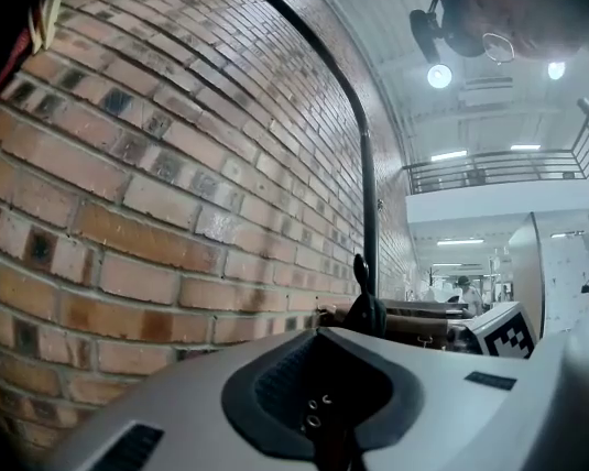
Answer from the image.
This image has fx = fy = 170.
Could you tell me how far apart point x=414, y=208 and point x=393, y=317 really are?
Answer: 368.7 centimeters.
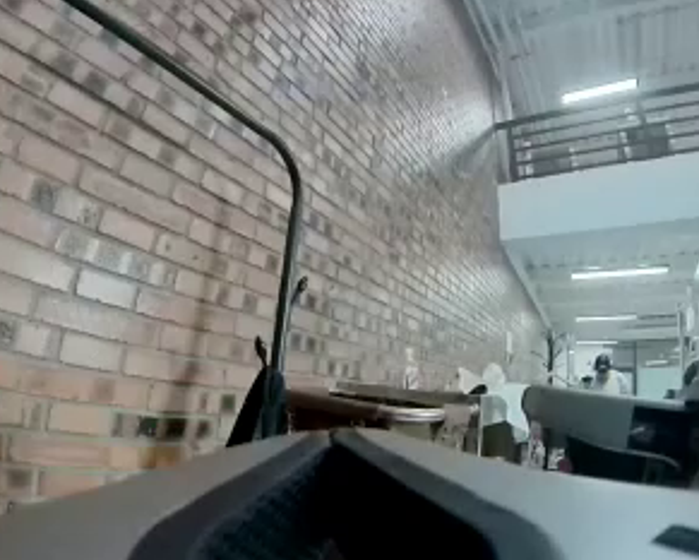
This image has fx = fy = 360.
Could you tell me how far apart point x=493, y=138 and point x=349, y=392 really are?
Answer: 399.9 centimeters.
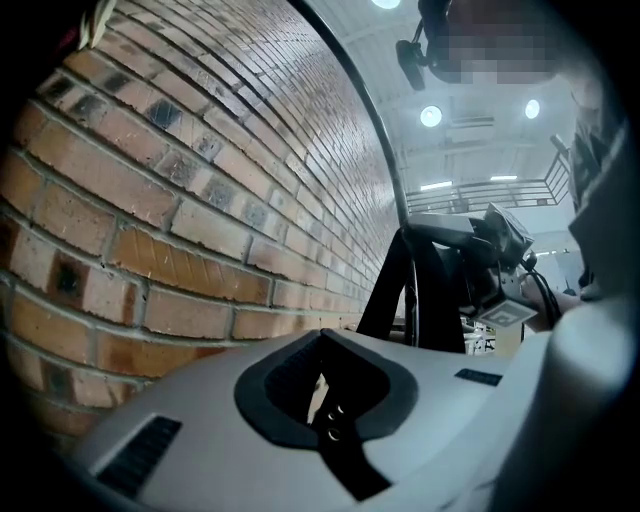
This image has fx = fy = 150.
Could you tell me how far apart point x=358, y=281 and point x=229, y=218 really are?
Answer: 58.3 centimeters.
